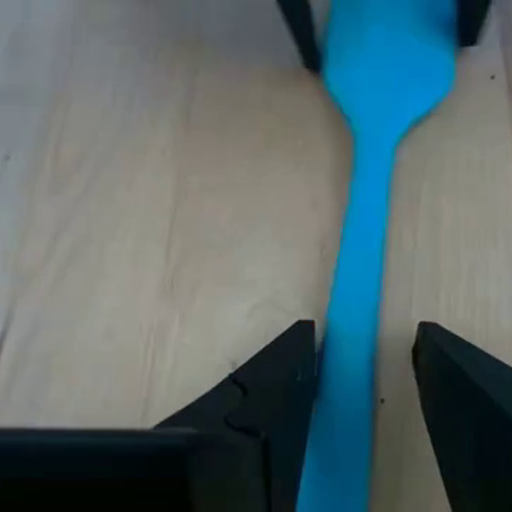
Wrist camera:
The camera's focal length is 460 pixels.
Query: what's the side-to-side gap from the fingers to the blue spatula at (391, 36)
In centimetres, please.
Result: Roughly 1.1 centimetres to the right for the blue spatula at (391, 36).
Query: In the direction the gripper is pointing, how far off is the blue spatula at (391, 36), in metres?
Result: It's 0.054 metres.
